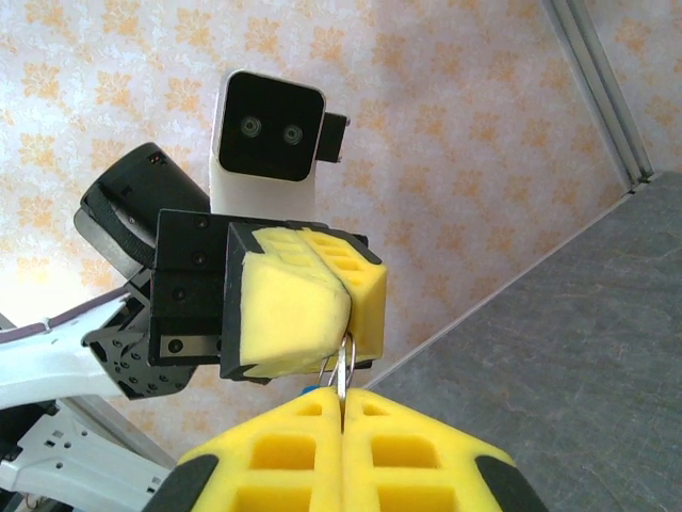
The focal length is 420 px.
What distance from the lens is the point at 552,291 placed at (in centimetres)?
60.5

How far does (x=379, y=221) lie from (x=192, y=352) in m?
0.544

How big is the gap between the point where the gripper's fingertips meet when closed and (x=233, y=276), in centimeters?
6.8

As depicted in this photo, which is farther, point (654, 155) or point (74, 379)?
point (654, 155)

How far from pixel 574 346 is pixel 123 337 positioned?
491 millimetres

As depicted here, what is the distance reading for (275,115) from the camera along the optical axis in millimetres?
174

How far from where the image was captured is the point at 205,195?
25.2 cm

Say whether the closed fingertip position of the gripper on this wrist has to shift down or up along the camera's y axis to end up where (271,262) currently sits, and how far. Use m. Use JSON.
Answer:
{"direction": "up", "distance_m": 0.032}

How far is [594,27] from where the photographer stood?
2.067ft

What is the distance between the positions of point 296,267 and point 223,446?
0.065m

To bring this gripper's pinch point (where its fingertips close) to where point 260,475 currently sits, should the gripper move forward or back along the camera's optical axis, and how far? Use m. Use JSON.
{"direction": "back", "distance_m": 0.034}

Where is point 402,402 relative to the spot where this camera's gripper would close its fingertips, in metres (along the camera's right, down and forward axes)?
(0.084, 0.187, 0.521)

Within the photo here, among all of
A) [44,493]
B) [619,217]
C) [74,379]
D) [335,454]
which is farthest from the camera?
[619,217]

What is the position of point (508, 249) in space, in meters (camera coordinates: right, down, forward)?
(0.295, -0.006, 0.751)

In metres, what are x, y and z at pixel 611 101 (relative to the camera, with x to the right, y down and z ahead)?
(0.434, -0.246, 0.674)

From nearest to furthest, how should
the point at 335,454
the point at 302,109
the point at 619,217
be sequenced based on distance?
1. the point at 335,454
2. the point at 302,109
3. the point at 619,217

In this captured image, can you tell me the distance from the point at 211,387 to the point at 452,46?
0.698 metres

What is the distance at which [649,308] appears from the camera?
1.583 ft

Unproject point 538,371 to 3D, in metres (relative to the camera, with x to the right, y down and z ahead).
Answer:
(0.237, 0.146, 0.508)

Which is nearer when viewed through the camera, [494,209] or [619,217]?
[619,217]

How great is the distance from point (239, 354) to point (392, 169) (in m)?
0.587

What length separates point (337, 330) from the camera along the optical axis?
0.113 m

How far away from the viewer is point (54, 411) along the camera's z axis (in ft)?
1.350

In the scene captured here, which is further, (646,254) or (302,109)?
(646,254)

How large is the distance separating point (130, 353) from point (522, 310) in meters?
0.525

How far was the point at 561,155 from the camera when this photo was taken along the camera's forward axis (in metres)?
0.714

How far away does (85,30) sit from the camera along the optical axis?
56.5 centimetres
